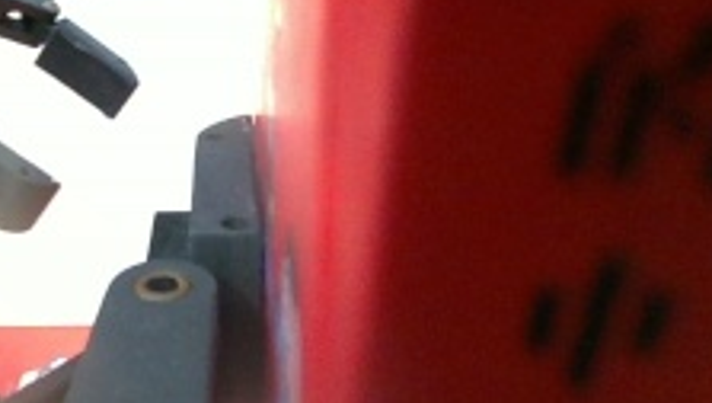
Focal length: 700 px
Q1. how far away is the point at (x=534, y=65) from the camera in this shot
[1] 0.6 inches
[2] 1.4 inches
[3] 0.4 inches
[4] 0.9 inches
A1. [2] 1.4 inches

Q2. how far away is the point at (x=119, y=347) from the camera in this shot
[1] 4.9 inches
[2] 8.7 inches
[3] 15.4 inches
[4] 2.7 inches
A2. [4] 2.7 inches

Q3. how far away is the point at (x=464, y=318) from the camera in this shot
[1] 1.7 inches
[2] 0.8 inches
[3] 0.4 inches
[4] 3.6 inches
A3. [1] 1.7 inches

